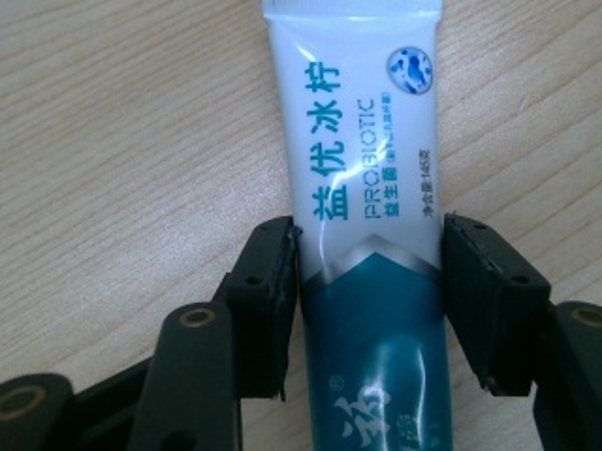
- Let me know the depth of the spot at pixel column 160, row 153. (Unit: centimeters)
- 11.7 centimeters
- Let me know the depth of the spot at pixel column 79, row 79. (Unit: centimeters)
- 11.9 centimeters
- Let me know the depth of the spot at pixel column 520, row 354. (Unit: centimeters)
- 6.9 centimeters
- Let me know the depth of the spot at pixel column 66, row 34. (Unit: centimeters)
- 11.9 centimeters
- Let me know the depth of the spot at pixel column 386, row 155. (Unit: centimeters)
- 9.5 centimeters
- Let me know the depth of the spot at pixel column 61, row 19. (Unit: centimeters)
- 11.9 centimeters
